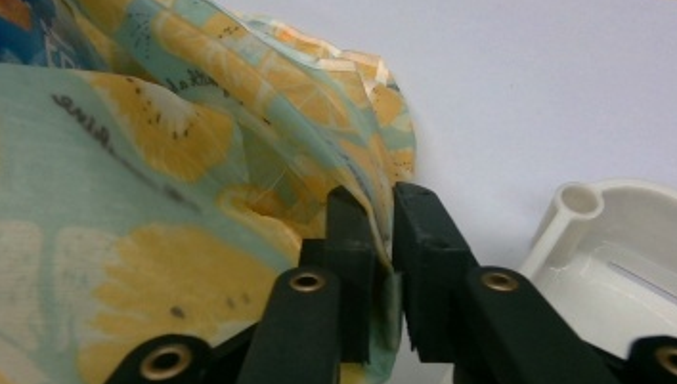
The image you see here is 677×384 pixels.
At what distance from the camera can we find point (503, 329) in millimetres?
57

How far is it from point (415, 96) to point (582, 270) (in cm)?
13.1

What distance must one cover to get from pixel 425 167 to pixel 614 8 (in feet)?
0.637

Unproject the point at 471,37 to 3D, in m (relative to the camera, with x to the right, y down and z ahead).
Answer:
(0.089, -0.104, 0.278)

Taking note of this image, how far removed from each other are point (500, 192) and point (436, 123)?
0.056 meters

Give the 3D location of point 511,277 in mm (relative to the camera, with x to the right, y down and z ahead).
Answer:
(29, 14, 69)

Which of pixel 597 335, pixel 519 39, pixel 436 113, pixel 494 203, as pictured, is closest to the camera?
pixel 597 335

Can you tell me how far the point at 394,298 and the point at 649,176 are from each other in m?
0.184

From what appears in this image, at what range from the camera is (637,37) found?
26.2 centimetres

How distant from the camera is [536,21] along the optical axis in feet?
0.922

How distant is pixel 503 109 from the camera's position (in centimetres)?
23.6

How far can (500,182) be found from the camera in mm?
207

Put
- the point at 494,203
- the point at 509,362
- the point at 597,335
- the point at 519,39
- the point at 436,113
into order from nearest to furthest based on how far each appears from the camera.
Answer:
the point at 509,362 < the point at 597,335 < the point at 494,203 < the point at 436,113 < the point at 519,39

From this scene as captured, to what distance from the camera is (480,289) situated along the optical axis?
0.067 metres

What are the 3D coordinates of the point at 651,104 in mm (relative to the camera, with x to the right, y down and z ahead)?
(173, -49, 227)

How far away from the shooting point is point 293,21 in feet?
1.022

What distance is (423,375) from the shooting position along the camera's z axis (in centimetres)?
15.8

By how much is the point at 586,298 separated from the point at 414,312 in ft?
0.413

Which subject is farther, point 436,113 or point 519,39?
point 519,39

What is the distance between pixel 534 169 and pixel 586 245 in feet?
0.157

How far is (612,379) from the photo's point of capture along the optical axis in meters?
0.048

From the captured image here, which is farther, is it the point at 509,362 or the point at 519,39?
the point at 519,39
